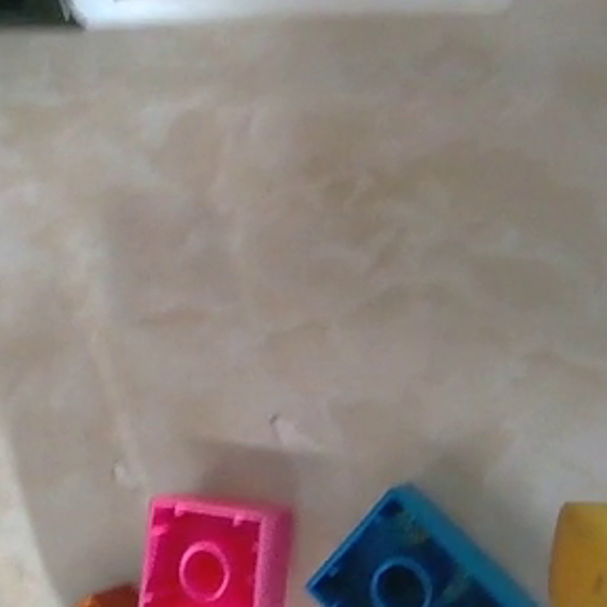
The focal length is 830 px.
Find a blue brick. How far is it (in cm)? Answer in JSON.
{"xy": [435, 603], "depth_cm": 18.3}
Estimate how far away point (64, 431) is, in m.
0.248
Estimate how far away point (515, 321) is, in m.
0.206
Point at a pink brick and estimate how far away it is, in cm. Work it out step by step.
Position in the image: (209, 572)
Edge pixels: (144, 566), (285, 581)
Size in the image = sqrt((285 - 144)^2 + (581 - 566)^2) = 142 px
Physical size: about 3.5 cm
Depth = focal length * physical size / size in the image = 830 * 3.5 / 142 = 20.5 cm
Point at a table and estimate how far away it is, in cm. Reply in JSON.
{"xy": [431, 245], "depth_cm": 21.8}
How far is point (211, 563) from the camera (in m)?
0.202
